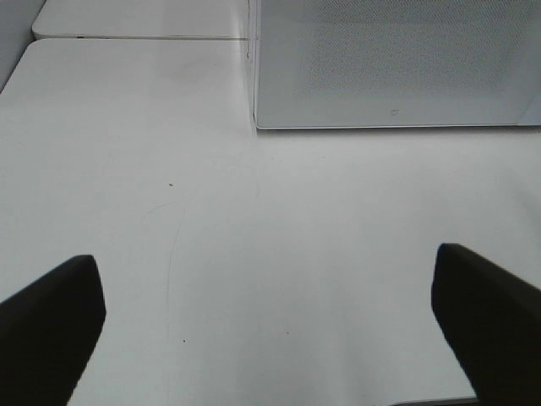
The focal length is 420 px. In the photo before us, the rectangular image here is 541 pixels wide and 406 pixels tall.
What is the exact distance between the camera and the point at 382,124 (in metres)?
0.548

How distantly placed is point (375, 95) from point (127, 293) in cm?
35.8

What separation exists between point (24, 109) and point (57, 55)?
0.142m

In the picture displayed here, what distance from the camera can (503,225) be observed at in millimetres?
459

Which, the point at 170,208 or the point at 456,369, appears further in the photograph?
the point at 170,208

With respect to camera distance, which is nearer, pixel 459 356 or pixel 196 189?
pixel 459 356

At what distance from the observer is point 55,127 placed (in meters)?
0.554

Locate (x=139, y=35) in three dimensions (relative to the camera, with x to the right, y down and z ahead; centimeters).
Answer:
(-22.3, -25.5, 72.1)

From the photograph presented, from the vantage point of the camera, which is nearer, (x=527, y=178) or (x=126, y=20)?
(x=527, y=178)

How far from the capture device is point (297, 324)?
37.7 cm

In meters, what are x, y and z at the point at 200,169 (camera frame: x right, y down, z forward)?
(-0.083, -0.018, 0.507)

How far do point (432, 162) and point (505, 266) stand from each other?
0.152m

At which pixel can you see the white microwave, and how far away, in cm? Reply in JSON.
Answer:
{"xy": [390, 59], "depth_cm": 47.6}

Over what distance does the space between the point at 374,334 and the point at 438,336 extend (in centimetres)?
5.6

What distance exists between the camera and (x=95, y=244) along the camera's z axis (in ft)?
1.409

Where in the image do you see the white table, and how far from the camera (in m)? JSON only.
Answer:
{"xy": [152, 127], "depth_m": 0.559}

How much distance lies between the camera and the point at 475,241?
444mm

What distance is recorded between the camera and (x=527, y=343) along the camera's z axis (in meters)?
0.083

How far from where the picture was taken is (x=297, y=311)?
38.5cm
